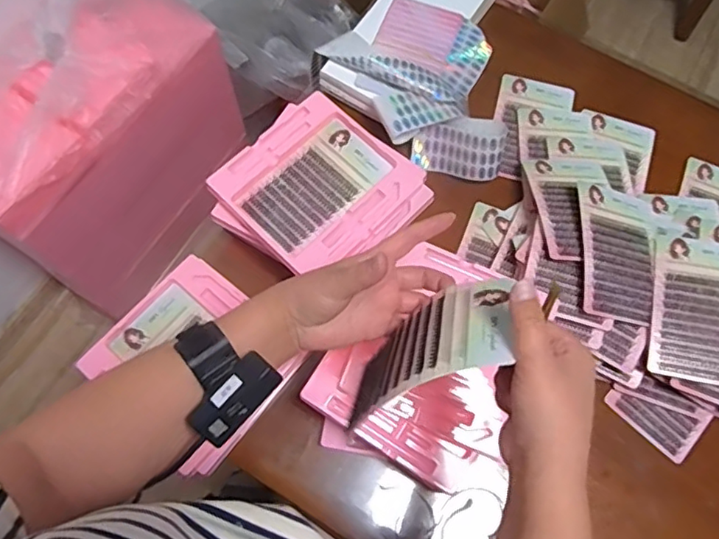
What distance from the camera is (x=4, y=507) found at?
1.157 ft

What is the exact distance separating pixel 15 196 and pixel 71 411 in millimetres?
669

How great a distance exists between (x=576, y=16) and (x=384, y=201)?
4.440 feet

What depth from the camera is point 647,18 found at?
198.7 cm

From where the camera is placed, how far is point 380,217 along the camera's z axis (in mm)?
709

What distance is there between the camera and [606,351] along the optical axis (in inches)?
27.90

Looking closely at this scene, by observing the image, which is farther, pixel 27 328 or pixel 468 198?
pixel 27 328

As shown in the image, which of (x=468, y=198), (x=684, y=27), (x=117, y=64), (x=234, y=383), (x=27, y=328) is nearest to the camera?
(x=234, y=383)

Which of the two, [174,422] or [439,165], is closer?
[174,422]

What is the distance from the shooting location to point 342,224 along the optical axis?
0.71m

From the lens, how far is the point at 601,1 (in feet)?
6.52

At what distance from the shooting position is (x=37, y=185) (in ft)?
3.18

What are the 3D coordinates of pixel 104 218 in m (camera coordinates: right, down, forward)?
(-0.532, -0.108, 1.229)

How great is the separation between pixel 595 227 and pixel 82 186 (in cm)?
86.7

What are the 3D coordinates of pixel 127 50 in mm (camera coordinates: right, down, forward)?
(-417, -394, 1044)

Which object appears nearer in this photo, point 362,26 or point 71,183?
point 362,26

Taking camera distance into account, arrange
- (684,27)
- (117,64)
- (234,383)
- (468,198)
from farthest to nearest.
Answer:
(684,27)
(117,64)
(468,198)
(234,383)

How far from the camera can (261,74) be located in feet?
4.95

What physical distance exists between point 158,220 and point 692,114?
113.9cm

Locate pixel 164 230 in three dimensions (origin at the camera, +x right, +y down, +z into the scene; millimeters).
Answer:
(-491, -101, 1484)

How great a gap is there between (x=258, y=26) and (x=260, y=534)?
1.57 meters

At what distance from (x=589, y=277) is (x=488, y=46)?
39.9 centimetres

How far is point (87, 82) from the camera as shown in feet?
3.24
